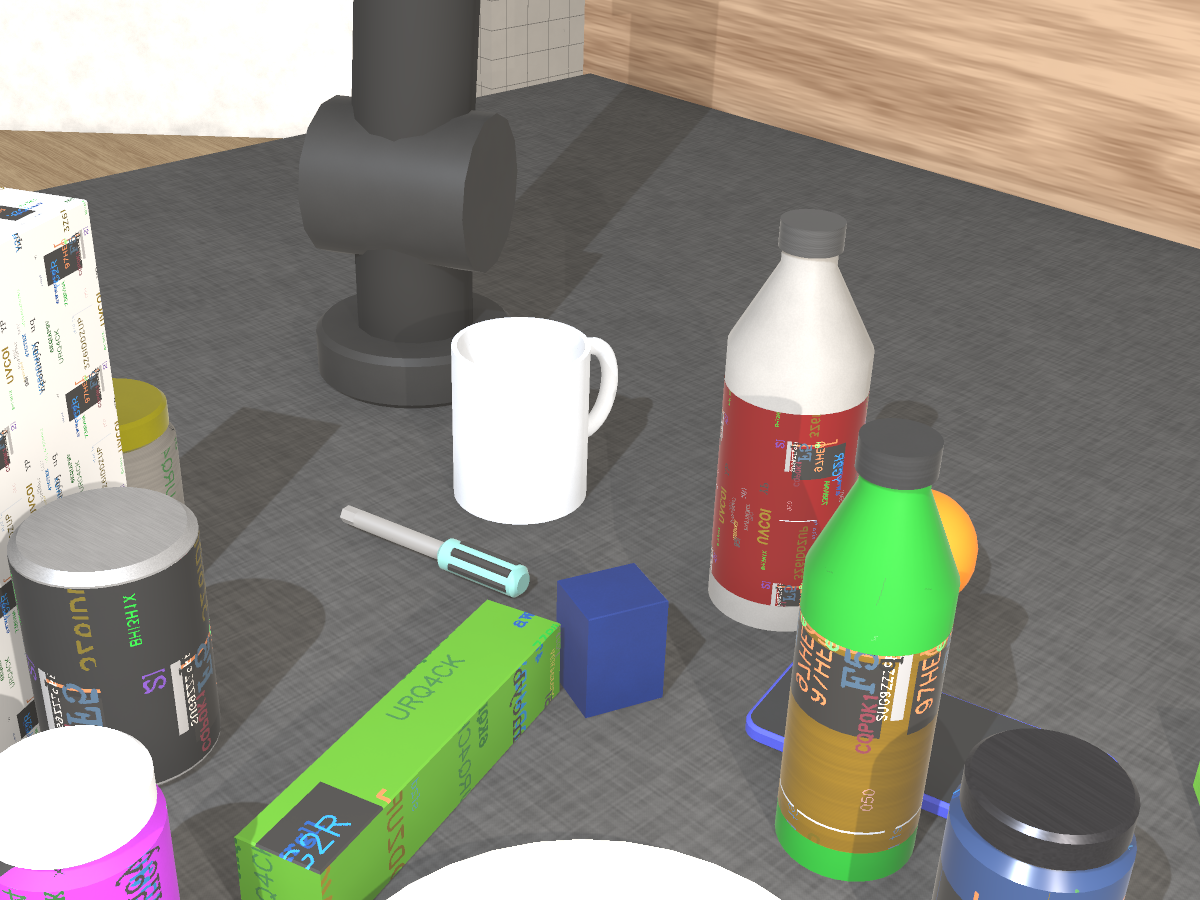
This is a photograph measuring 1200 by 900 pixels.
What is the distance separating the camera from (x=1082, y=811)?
46.7 cm

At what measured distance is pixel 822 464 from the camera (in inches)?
27.21

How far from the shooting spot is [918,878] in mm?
588

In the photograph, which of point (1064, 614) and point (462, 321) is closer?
point (1064, 614)

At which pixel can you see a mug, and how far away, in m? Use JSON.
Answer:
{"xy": [525, 417], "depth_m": 0.785}

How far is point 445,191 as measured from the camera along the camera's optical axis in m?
0.87

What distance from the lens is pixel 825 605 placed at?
0.54 m

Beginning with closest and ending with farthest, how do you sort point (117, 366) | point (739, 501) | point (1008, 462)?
point (739, 501) < point (1008, 462) < point (117, 366)

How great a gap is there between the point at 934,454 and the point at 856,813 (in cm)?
15.0

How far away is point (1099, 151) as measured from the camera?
4.204 ft

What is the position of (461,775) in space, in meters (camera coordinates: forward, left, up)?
(0.612, 0.058, -0.135)

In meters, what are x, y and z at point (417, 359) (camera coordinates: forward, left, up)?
(0.921, 0.114, 0.057)

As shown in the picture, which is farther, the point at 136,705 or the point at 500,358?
the point at 500,358

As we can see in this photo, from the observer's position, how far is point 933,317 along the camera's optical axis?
1.09 m

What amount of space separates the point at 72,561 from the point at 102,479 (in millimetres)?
93

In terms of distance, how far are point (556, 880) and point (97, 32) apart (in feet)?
11.10

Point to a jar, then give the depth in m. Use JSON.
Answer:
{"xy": [1039, 822], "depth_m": 0.462}

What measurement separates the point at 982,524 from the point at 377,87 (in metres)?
0.44

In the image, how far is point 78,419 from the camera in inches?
24.93
